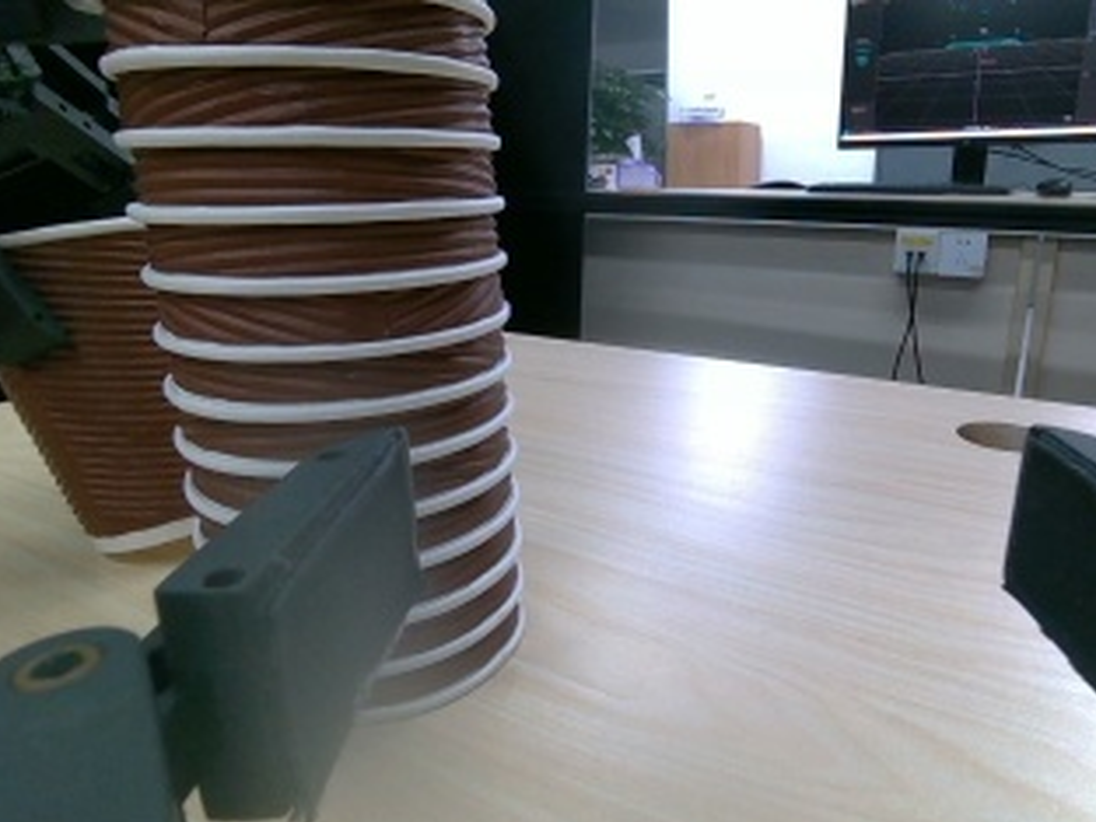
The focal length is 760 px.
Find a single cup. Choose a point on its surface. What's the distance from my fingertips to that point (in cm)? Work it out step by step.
Where the fingertips would meet: at (706, 463), depth ≈ 11.2 cm
Single cup: at (78, 404), depth ≈ 25.1 cm
Forward = object depth - fingertip depth = 25.1 - 11.2 = 13.9 cm
Right of the fingertips ≈ -19.7 cm
Down from the fingertips ≈ -1.1 cm
Distance = sqrt(forward^2 + right^2 + down^2) = sqrt(13.9^2 + (-19.7)^2 + (-1.1)^2) = 24.1 cm
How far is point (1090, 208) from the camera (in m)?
1.325
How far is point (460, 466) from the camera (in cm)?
19.2
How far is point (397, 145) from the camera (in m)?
0.161
